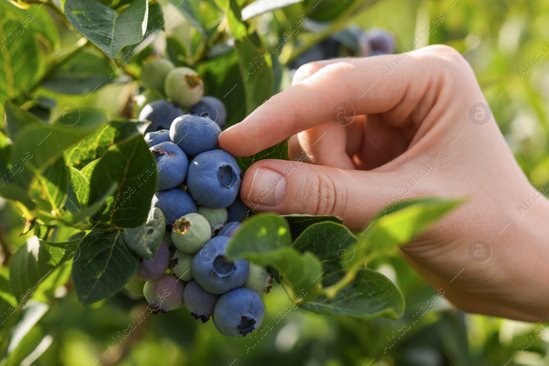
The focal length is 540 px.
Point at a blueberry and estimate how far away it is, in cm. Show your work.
Position in the image: (214, 179)
Edge pixels: (212, 150), (215, 208)
Apparent span = √((215 - 212)² + (208 - 150)²) = 58 px
Physical span ≈ 1.7 cm
Distance from the camera = focal length · physical span / apparent span = 540 · 1.7 / 58 = 15.8 cm
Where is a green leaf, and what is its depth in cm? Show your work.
Position in the image: (363, 298)
Edge pixels: (301, 305), (402, 294)
Apparent span = √((402 - 301)² + (305 - 294)²) = 102 px
Physical span ≈ 2.7 cm
Distance from the camera = focal length · physical span / apparent span = 540 · 2.7 / 102 = 14.3 cm
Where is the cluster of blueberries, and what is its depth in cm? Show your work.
Position in the image: (198, 219)
Edge pixels: (176, 69), (222, 333)
Apparent span = √((222 - 176)² + (333 - 69)²) = 268 px
Physical span ≈ 8.0 cm
Distance from the camera = focal length · physical span / apparent span = 540 · 8.0 / 268 = 16.1 cm
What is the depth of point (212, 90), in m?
0.225
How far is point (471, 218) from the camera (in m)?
0.215
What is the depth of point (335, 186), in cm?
19.1
